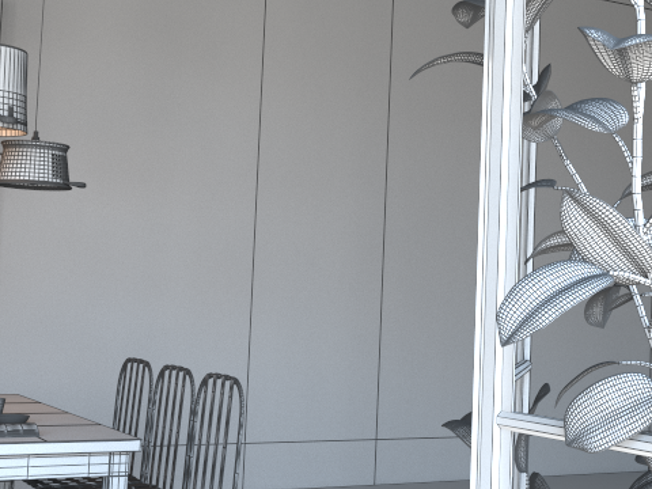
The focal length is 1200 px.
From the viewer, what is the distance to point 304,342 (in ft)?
27.1

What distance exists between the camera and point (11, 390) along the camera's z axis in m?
7.37

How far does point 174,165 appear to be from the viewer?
7861mm

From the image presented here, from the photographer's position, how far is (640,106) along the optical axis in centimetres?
114

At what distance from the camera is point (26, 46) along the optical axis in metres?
7.45

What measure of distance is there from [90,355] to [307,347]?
1.49 metres

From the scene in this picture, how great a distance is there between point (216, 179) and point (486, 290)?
6544mm

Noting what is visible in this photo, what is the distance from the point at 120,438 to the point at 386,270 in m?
4.64

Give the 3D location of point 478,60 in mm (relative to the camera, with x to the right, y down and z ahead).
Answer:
(226, -272, 1762)

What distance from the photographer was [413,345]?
28.4 feet

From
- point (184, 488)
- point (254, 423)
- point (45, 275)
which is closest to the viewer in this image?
point (184, 488)

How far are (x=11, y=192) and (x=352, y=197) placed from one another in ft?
7.64

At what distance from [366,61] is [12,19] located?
2.44 meters

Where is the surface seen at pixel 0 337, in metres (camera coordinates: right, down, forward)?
(-1.93, 0.55, 7.35)

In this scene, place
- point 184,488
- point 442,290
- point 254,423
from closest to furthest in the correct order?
point 184,488 → point 254,423 → point 442,290

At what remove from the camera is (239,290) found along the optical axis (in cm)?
804

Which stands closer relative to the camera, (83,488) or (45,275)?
(83,488)

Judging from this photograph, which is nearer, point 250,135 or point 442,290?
point 250,135

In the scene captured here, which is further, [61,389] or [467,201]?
[467,201]

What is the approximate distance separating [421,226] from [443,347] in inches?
35.2

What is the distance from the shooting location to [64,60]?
7.55 meters

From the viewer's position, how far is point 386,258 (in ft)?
28.1

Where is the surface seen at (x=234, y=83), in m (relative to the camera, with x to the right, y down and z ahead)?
(-0.61, -1.07, 8.06)
